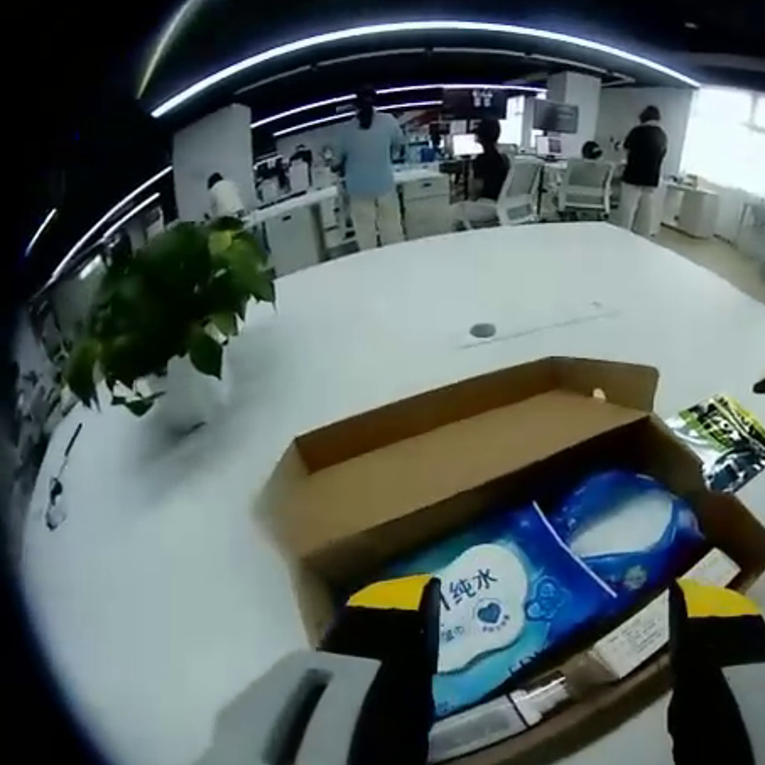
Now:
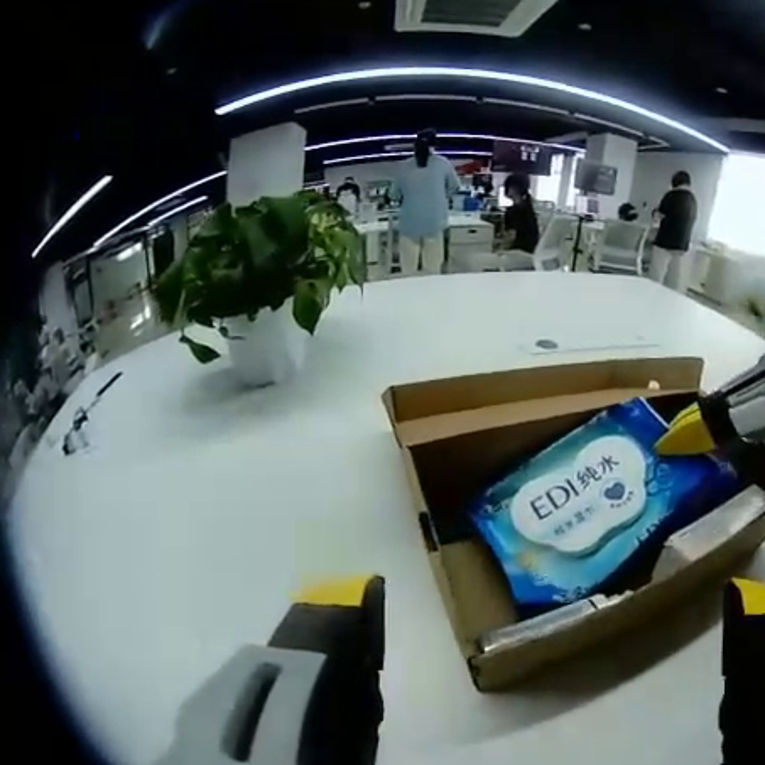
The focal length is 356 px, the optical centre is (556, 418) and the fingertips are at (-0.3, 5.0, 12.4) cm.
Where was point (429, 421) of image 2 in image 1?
[338, 473]
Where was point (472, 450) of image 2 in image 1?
[361, 545]
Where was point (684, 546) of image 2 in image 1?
[607, 658]
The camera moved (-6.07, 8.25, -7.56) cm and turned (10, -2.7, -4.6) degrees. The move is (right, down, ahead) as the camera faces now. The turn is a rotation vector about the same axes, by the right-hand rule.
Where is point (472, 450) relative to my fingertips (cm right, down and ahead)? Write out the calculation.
In image 1: (361, 545)
Lens distortion: too large to triangulate
Depth by eye: about 26.0 cm
Right of the camera: about -6.3 cm
Down from the camera: about 2.4 cm
Offset = (right, down, depth) - fingertips = (-6.3, 2.4, 26.0) - (-0.3, 5.0, 12.4) = (-6.0, -2.6, 13.6) cm
Between the fingers? no
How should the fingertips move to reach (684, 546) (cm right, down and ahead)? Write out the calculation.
In image 1: (607, 658)
Lens distortion: too large to triangulate
Depth by eye: about 21.8 cm
Right of the camera: about 8.7 cm
Down from the camera: about 8.6 cm
Offset = (right, down, depth) - fingertips = (8.7, 8.6, 21.8) - (-0.3, 5.0, 12.4) = (9.0, 3.6, 9.4) cm
Between the fingers? no
